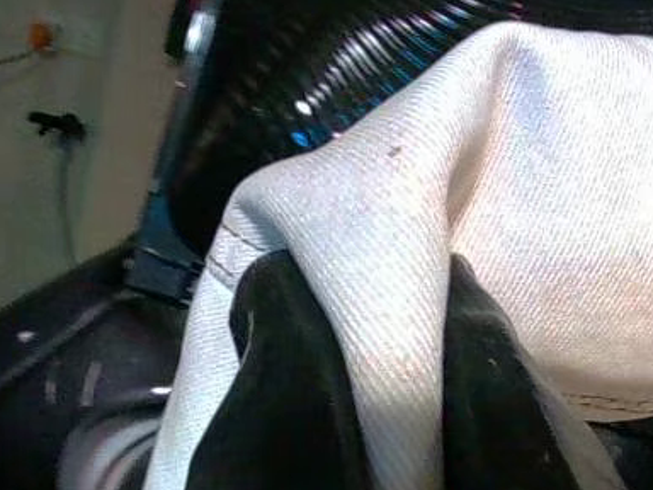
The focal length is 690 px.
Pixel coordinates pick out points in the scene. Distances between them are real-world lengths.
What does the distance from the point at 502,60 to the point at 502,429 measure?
0.063m

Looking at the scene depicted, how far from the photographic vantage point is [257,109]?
1.765 feet

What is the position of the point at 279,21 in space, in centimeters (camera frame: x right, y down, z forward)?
(-3.7, -17.7, 54.2)

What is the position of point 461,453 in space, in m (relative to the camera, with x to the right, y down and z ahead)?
(0.012, 0.018, 0.060)

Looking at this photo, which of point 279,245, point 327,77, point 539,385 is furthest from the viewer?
point 327,77

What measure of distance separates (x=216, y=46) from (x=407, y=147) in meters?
0.483

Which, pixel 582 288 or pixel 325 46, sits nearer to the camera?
pixel 582 288

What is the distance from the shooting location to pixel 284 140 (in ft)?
1.755

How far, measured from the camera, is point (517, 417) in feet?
0.200

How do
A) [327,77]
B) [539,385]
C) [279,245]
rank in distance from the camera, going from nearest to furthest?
1. [539,385]
2. [279,245]
3. [327,77]

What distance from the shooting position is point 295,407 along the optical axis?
0.060 m

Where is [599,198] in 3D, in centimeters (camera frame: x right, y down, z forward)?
(4.2, -0.7, 10.7)

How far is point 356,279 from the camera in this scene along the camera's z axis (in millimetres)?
72

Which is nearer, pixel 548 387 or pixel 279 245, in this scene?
pixel 548 387

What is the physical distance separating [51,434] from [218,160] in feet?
0.775

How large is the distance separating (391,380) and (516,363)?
1.2 cm

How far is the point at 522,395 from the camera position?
0.063m

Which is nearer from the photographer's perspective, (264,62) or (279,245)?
(279,245)

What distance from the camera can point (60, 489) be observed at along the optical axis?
1.362 ft

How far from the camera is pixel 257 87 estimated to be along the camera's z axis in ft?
1.769

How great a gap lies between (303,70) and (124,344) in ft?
0.843

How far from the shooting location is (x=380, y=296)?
7.0 cm

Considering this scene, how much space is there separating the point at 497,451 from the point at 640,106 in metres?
0.074
